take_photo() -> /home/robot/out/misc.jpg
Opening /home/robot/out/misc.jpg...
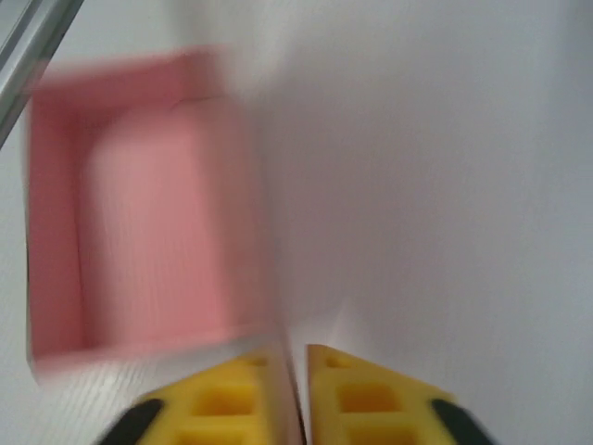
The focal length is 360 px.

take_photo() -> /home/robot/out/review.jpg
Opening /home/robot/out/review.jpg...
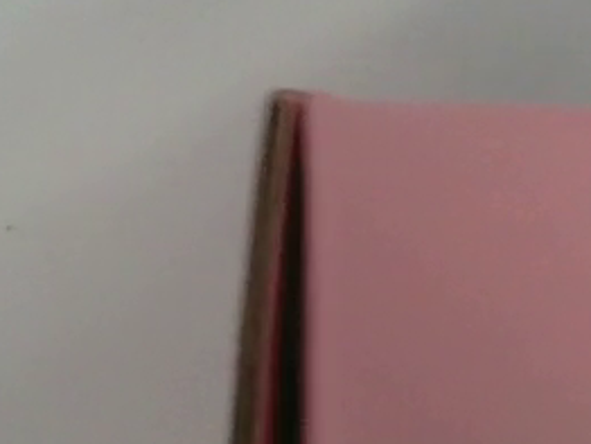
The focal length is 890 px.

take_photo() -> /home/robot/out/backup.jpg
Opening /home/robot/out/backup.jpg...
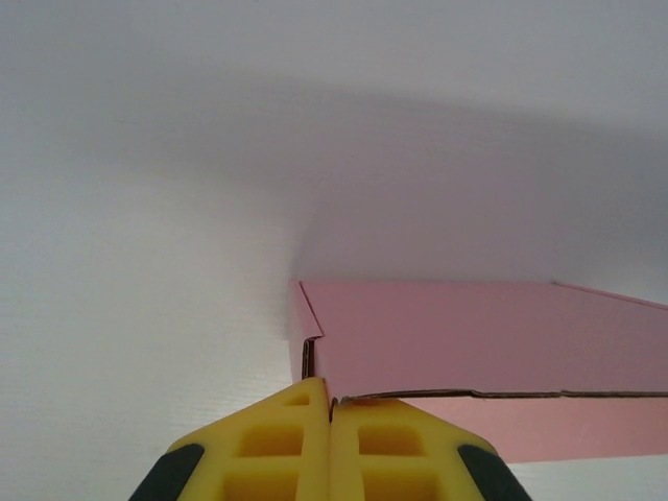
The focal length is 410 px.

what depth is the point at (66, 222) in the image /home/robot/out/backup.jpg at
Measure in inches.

8.0

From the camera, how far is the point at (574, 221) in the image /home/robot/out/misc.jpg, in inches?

7.8

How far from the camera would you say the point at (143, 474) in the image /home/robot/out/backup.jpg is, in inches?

8.6

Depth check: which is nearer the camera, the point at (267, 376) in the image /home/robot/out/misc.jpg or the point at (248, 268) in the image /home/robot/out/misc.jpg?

point at (267, 376) in the image /home/robot/out/misc.jpg

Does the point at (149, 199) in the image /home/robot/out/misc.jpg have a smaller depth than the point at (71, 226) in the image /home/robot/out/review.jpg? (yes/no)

yes

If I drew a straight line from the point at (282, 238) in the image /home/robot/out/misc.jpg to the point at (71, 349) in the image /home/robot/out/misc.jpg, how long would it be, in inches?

5.0

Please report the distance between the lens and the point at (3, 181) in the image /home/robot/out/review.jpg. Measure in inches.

14.1

